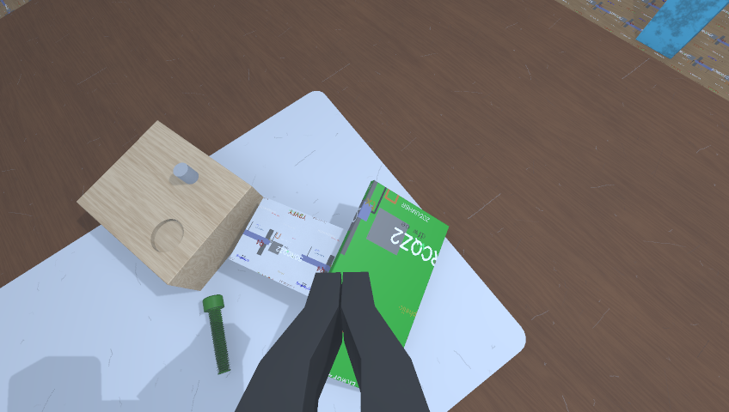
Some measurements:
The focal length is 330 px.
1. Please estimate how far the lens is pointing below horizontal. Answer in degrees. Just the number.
69
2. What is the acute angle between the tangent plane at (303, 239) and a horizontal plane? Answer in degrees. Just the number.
0
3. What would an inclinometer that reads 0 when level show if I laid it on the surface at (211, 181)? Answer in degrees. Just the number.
0
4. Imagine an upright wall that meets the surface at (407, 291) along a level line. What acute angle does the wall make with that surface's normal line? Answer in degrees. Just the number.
33
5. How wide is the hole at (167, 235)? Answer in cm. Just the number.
3
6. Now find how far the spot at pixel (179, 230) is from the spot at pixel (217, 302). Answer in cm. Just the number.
6
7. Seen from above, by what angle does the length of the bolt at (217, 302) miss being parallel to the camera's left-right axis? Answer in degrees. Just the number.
71
